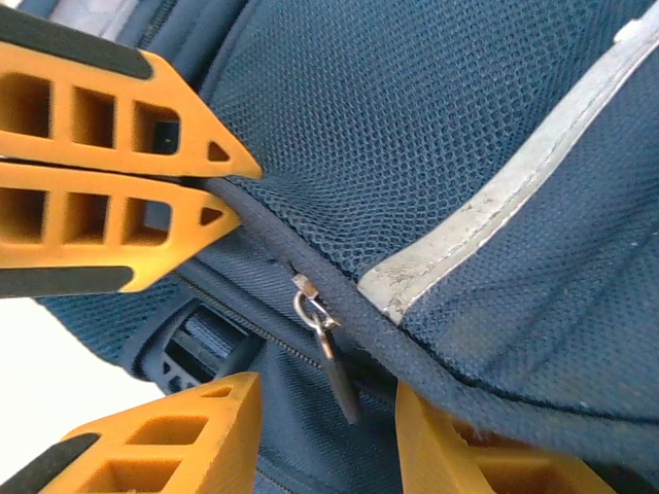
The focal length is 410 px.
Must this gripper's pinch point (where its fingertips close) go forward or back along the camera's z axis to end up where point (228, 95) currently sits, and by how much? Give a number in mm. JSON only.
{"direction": "forward", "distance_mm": 29}

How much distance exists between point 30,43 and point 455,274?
8.6 centimetres

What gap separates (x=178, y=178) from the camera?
94mm

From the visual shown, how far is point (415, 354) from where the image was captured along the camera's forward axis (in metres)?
0.07

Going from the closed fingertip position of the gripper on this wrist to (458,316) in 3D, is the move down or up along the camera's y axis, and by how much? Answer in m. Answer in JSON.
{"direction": "up", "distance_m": 0.022}

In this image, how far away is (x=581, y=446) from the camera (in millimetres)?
54

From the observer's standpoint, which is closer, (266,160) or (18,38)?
(18,38)

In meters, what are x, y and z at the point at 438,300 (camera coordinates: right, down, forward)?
(0.019, 0.010, 0.071)

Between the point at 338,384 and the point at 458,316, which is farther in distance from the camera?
the point at 338,384

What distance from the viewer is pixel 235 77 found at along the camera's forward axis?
0.12 metres

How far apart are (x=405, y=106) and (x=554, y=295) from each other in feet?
0.18

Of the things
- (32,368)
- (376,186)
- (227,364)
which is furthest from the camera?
(32,368)

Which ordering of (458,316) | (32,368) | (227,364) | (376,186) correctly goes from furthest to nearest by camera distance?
(32,368), (227,364), (376,186), (458,316)

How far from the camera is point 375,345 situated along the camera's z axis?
73 mm

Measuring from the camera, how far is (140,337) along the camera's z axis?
0.502 ft

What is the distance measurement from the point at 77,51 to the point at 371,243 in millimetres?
67

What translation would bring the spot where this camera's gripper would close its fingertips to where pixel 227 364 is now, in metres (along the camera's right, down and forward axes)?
(-0.036, 0.009, 0.049)

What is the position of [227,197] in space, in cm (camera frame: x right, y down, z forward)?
(-2.4, -1.1, 9.7)

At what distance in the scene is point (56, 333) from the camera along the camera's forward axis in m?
0.23

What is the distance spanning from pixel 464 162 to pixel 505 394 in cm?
4.9

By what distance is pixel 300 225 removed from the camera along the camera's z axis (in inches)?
3.47

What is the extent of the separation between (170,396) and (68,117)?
57 millimetres

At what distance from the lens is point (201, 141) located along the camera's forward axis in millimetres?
93

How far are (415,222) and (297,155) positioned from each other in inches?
1.54

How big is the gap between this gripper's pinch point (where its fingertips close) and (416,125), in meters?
0.07

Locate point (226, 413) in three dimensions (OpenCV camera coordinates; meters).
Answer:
(-0.018, 0.030, 0.072)
